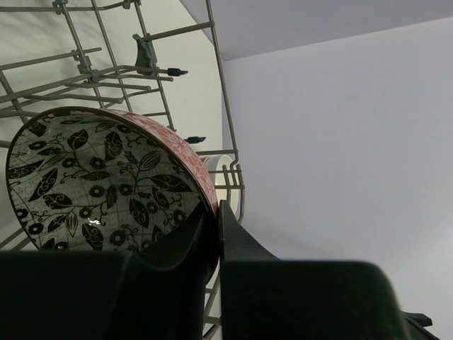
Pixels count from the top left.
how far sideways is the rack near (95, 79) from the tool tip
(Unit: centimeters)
Left by 13.3 centimeters

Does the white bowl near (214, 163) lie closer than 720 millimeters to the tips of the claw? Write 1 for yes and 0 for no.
1

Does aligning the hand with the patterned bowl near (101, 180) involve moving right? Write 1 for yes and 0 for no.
0

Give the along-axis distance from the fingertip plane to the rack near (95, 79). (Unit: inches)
About 6.9 inches

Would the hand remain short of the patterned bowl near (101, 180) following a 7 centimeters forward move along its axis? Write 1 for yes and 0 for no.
0

